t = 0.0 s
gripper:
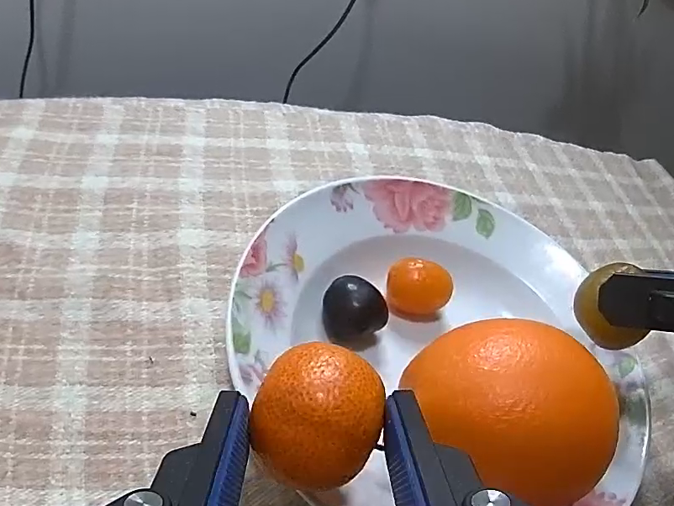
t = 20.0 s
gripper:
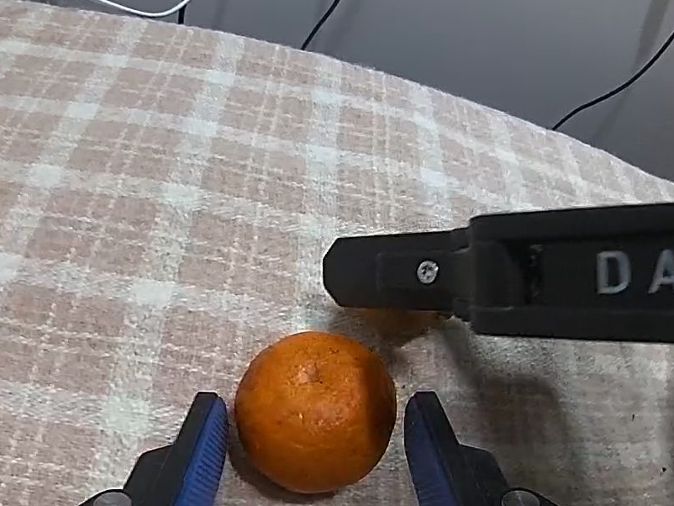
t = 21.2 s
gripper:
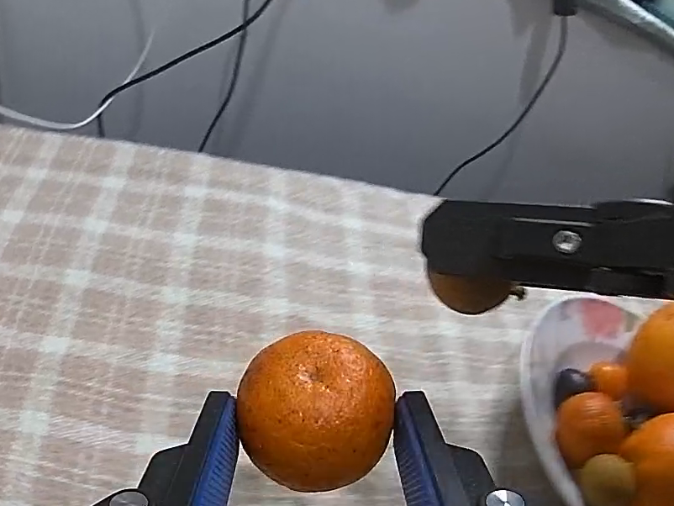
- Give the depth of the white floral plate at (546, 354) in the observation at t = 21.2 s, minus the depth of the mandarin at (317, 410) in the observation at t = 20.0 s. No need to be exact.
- 14 cm
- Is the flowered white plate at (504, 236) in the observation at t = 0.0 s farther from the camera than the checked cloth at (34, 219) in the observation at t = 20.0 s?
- Yes
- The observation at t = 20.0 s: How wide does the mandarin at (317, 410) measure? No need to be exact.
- About 4 cm
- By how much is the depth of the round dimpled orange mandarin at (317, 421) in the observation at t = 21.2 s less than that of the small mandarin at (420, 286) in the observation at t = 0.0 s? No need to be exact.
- 11 cm
